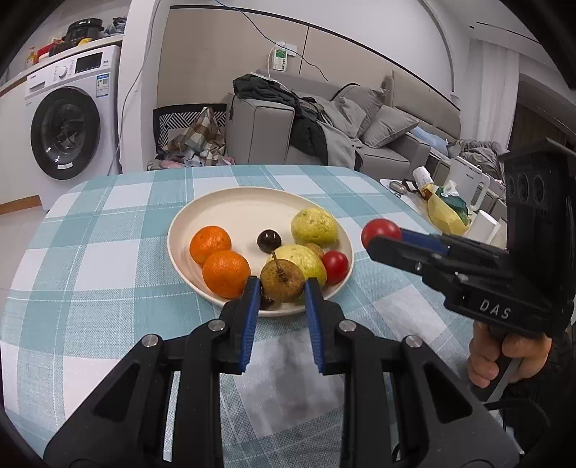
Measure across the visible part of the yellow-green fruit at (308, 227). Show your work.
Real size ~ 6.1 cm
Edges: (291, 227), (337, 227)
Size in pixels = 337 - 291 = 46 px
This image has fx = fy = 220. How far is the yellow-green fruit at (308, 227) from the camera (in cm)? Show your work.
Depth = focal length * real size / size in pixels = 220 * 6.1 / 46 = 29.2 cm
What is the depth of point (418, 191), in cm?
96.8
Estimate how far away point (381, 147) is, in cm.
176.7
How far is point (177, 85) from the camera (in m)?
1.41
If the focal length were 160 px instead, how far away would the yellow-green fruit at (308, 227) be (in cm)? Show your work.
Depth = focal length * real size / size in pixels = 160 * 6.1 / 46 = 21.2 cm
